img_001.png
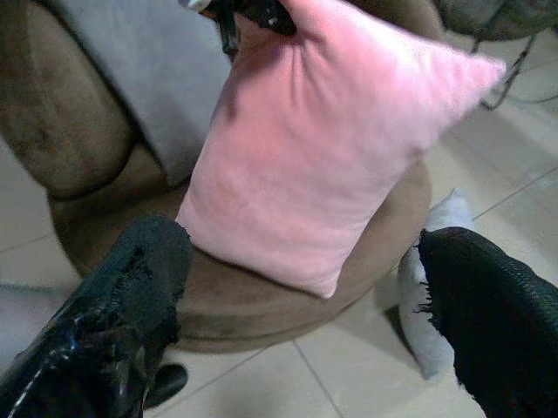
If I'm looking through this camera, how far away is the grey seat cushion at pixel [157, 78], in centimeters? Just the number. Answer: 54.9
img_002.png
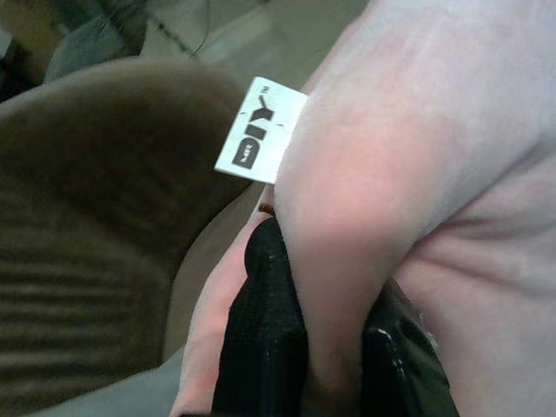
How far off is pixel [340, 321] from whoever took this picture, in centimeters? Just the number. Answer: 6.1
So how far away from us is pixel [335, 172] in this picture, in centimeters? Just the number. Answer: 6.4
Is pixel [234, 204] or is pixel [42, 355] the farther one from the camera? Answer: pixel [234, 204]
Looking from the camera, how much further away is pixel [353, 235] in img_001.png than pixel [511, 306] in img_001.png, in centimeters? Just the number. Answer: 42.5
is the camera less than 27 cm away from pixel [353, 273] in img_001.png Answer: nope
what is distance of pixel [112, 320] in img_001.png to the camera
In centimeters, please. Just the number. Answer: 6.2
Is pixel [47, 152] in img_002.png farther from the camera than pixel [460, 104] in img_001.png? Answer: yep
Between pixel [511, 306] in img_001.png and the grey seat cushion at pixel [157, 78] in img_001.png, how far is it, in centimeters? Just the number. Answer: 57.8
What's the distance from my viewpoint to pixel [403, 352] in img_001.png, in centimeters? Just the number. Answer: 89.6
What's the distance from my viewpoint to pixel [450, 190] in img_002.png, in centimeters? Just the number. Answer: 7.3
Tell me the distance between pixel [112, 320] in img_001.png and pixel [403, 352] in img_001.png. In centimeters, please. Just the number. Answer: 96.8
